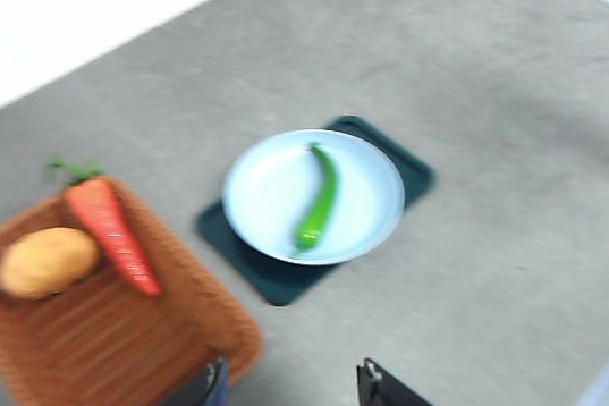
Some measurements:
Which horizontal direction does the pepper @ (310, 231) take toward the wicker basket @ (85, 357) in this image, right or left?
left

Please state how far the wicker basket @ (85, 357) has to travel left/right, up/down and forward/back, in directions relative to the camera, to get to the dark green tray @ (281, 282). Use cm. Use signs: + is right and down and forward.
+19.2, -7.3, +5.1

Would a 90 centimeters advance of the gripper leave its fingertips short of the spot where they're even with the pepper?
no

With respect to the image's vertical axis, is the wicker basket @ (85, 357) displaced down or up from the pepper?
down

